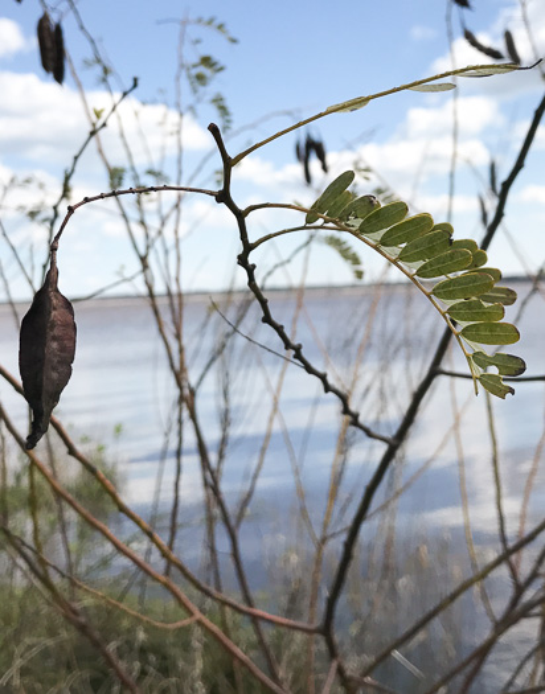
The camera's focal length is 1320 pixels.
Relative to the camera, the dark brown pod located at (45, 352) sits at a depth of 43 centimetres.
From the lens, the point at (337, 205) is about 49 centimetres away.
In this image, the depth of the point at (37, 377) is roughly 43 centimetres.
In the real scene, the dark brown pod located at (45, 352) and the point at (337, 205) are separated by 13 centimetres, point to point.
